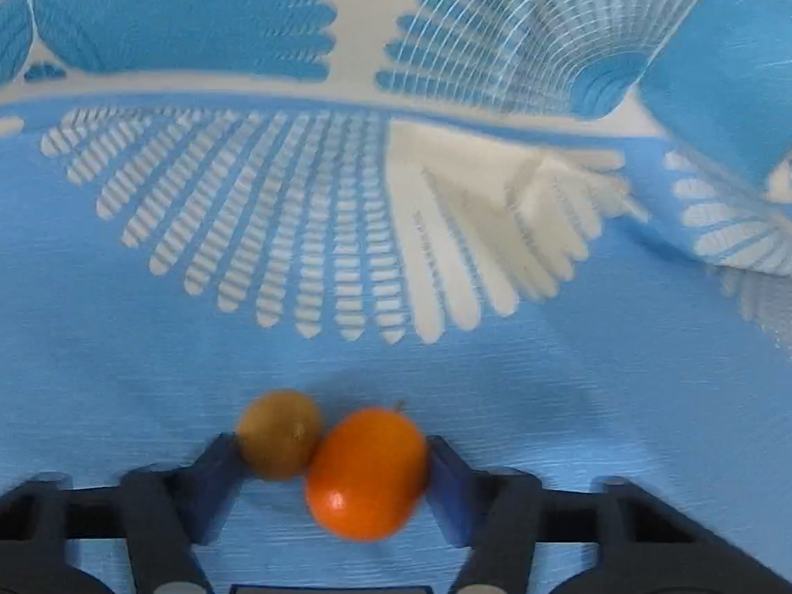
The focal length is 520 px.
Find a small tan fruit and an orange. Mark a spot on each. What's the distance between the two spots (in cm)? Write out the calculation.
Small tan fruit: pixel (281, 423), depth ≈ 14.9 cm
Orange: pixel (366, 476), depth ≈ 13.8 cm
Gap across the image ≈ 2.8 cm
Depth gap = 14.9 − 13.8 = 1.1 cm
Total distance = √(gap across the image² + depth gap²) = √(2.8² + 1.1²) = 3.0 cm
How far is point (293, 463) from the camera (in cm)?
14.7
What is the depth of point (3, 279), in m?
0.172
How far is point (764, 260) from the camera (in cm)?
20.2
